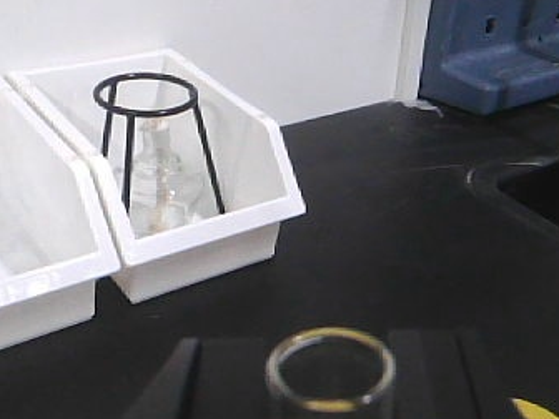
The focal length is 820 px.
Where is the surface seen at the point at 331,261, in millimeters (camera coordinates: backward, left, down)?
(-702, -45, 45)

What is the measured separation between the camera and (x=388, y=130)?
36.72 inches

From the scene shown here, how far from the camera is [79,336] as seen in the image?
23.79 inches

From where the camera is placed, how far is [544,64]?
3.306ft

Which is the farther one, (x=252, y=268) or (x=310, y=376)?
(x=252, y=268)

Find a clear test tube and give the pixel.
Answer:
(330, 376)

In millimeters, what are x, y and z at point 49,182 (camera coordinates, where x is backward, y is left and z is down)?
(-627, 172, -21)

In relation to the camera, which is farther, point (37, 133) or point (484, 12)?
point (484, 12)

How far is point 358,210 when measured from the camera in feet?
2.556

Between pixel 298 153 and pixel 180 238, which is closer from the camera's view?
pixel 180 238

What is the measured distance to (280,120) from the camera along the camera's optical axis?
924 millimetres

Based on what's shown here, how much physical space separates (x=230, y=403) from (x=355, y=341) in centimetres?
1.8

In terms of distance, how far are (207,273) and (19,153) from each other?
17.9cm

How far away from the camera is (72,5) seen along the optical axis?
726mm

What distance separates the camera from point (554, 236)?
29.70 inches

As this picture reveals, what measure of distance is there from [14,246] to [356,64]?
1.496 ft

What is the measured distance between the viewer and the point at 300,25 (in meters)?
0.876

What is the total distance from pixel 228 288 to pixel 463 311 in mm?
189
